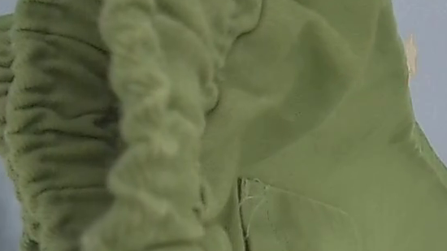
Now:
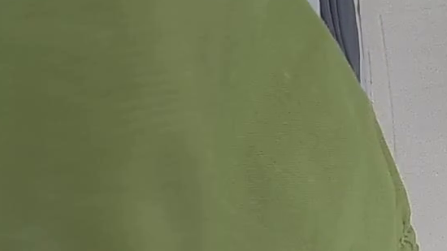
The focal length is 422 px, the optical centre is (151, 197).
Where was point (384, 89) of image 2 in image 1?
out of view
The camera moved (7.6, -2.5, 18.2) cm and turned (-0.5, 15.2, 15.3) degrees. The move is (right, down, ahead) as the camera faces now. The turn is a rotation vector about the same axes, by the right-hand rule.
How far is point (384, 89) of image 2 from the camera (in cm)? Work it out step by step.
Same point in image 1: out of view, so can't triangulate
Depth by eye ≈ 76.9 cm
